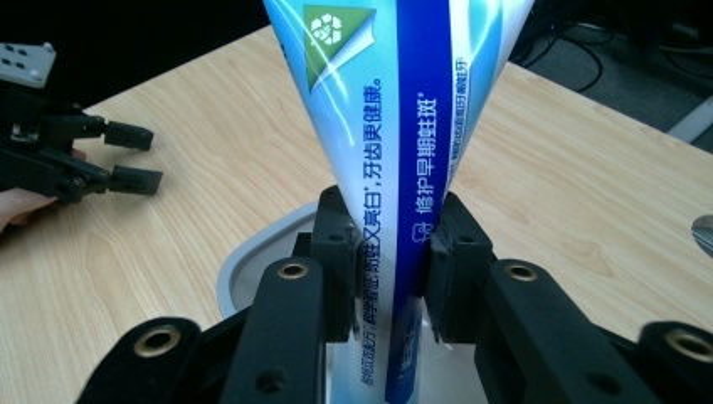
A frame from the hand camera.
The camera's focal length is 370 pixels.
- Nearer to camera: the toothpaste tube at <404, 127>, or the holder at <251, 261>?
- The toothpaste tube.
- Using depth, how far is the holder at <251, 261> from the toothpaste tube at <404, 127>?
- 0.121 meters.
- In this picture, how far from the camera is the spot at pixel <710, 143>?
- 1.172 meters.
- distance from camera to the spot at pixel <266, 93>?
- 0.421 meters.
